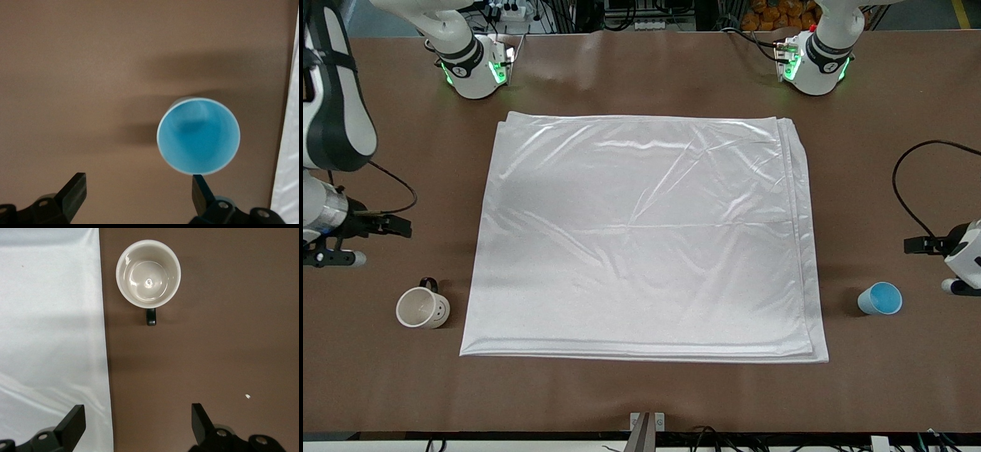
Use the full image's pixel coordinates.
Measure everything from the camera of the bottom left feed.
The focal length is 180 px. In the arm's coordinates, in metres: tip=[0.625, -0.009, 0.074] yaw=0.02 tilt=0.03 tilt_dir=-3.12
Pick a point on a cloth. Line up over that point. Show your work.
Cloth: at (47, 344)
Going straight down, the gripper lands at: (147, 358)
Gap right in the image ≈ -0.190 m
Gap up in the image ≈ 0.032 m
Image right, in the arm's axes = (cos(yaw), sin(yaw)) = (cos(0.02), sin(0.02)) = (1.000, 0.020)
Image up, in the arm's axes = (-sin(yaw), cos(yaw)) = (-0.020, 1.000)
Move = gap right * image right + gap up * image up = -0.190 * (1.000, 0.020) + 0.032 * (-0.020, 1.000) = (-0.191, 0.028) m
Target = tip + move = (0.625, -0.009) + (-0.191, 0.028) = (0.434, 0.019) m
Length of the move = sqrt((-0.191)^2 + 0.028^2) = 0.193 m
Lined up before the move (within 0.02 m)? 0.193 >= 0.02, so no
